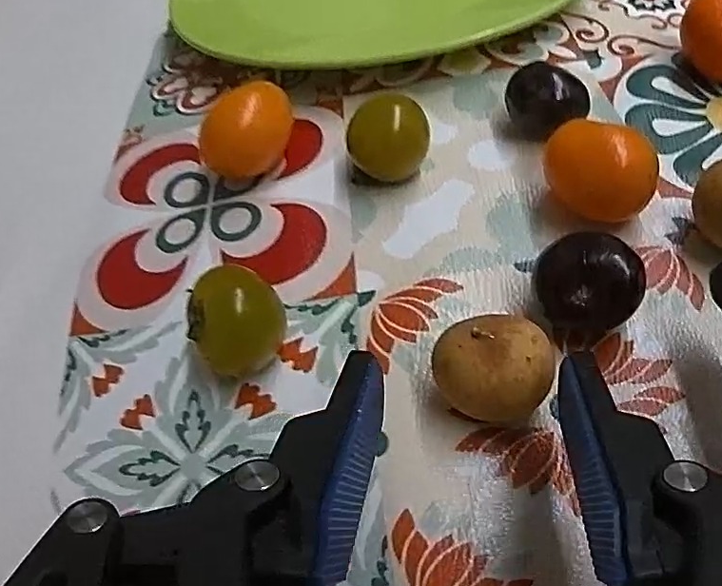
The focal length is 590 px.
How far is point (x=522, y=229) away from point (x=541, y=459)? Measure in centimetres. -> approx. 7.1cm
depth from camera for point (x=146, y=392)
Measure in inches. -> approx. 6.4in
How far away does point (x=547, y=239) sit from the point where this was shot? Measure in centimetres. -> approx. 16.5cm
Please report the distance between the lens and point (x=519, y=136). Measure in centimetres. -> approx. 19.1cm
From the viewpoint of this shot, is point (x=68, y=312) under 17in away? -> yes
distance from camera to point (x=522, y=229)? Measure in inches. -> approx. 6.7in
